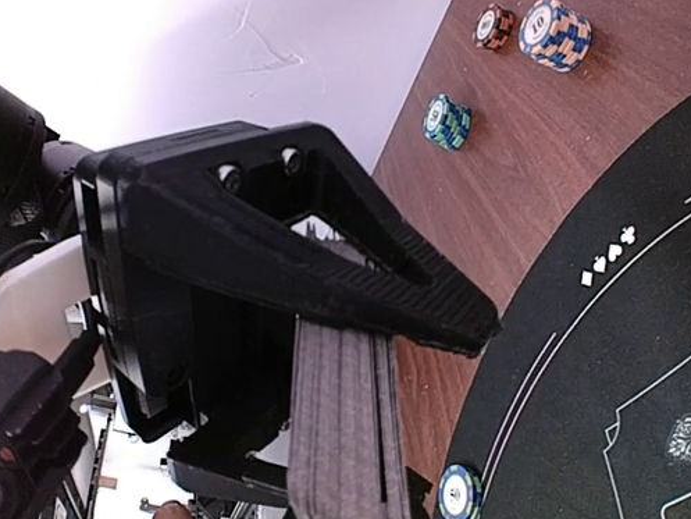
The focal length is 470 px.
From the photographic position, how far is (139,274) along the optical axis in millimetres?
106

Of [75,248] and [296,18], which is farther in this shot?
[296,18]

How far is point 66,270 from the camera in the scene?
4.95 inches

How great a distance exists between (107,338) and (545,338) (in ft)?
0.701

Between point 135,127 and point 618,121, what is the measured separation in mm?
578

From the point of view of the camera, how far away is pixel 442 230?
387 mm

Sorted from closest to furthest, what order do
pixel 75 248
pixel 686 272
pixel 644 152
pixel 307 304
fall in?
1. pixel 307 304
2. pixel 75 248
3. pixel 686 272
4. pixel 644 152

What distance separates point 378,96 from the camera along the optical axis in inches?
22.45

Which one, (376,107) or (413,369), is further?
(376,107)

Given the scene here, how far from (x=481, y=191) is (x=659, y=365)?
7.91 inches

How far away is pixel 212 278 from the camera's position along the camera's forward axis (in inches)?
3.70

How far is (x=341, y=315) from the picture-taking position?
9.1cm

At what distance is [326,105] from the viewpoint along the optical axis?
1.900 ft

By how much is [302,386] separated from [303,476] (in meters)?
0.019

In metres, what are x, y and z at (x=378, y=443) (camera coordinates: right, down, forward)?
(0.005, 0.027, 0.067)

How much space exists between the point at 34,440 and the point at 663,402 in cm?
21.3

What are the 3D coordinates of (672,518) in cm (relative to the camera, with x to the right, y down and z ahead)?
(12.8, 10.2, 13.5)

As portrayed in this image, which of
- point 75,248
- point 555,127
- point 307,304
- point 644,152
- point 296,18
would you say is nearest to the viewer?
point 307,304

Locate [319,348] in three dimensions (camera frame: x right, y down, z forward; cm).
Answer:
(-0.5, 1.6, 8.5)

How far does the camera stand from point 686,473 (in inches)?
5.39

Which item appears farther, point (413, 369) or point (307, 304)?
point (413, 369)

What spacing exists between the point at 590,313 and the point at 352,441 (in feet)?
0.617

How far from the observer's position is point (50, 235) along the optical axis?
147 millimetres
